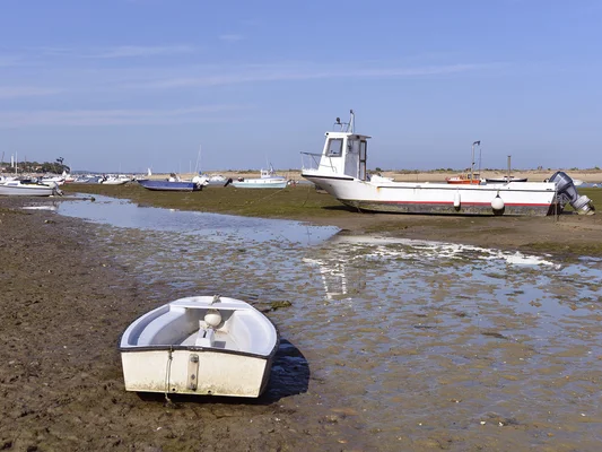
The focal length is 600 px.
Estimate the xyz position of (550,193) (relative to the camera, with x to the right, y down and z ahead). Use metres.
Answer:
(12.33, -1.59, 29.67)

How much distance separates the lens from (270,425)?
230 inches

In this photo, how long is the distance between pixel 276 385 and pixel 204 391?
1090 mm

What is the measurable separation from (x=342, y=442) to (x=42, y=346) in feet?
15.3

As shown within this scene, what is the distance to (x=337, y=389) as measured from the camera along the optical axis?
689 cm

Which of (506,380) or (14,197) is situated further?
(14,197)

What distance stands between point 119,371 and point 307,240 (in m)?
15.2

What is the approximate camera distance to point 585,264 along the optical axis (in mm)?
16025

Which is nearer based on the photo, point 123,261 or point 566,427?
point 566,427

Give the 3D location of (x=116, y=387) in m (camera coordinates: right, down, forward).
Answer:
(-2.05, 1.79, 6.71)

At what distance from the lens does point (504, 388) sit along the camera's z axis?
694 centimetres

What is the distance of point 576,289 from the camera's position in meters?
12.5

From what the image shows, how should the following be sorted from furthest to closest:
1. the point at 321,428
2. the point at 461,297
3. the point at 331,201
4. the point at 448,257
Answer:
the point at 331,201 > the point at 448,257 > the point at 461,297 > the point at 321,428

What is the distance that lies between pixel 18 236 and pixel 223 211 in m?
18.2

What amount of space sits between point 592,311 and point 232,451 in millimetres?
7844

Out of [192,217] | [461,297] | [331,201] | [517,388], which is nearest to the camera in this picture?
[517,388]

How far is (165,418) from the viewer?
5910 mm

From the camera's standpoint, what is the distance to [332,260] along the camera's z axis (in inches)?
669

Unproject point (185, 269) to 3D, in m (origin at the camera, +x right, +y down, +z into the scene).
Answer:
(-2.91, 1.10, 15.18)

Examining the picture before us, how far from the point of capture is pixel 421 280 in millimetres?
13555

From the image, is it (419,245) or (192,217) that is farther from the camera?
(192,217)

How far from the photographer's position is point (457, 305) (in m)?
11.1

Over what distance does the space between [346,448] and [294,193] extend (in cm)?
5371
